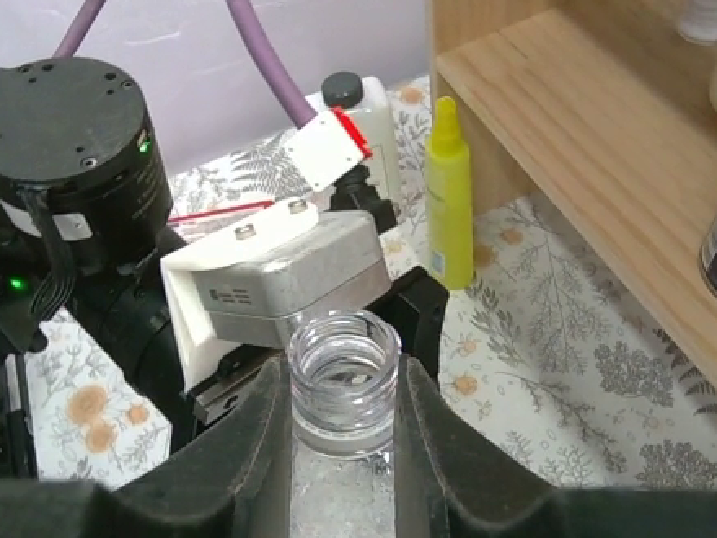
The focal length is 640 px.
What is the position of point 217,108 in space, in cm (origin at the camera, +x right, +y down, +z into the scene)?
(-17.4, -19.7, 79.5)

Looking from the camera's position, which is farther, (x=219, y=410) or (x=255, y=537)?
(x=219, y=410)

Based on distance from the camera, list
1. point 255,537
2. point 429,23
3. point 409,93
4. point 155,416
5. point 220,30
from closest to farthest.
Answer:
point 255,537 < point 429,23 < point 155,416 < point 220,30 < point 409,93

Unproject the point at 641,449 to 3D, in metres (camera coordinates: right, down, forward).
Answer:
(0.229, 0.146, 0.512)

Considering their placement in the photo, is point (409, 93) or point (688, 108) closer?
point (688, 108)

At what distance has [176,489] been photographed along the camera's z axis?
0.243ft

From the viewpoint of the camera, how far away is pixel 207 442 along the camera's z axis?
9.3 centimetres

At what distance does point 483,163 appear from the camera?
0.619 m

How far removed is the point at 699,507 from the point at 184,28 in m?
0.756

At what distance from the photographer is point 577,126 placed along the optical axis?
1.425ft

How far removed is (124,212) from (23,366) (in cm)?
50.9

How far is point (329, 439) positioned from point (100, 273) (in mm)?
140

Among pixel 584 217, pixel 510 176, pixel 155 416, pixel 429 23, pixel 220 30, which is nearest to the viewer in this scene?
pixel 584 217

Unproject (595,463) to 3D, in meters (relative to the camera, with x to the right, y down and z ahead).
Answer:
(0.191, 0.157, 0.510)

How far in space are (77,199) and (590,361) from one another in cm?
47.5

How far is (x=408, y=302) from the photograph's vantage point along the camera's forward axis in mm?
240

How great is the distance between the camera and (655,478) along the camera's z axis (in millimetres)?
497

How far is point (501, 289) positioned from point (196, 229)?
12.46 inches

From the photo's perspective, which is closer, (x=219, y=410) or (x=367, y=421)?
(x=367, y=421)

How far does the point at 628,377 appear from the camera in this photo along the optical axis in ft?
1.800

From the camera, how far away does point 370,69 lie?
84.2 centimetres

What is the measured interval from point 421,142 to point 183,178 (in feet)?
0.946

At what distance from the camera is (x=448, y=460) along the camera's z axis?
0.086m
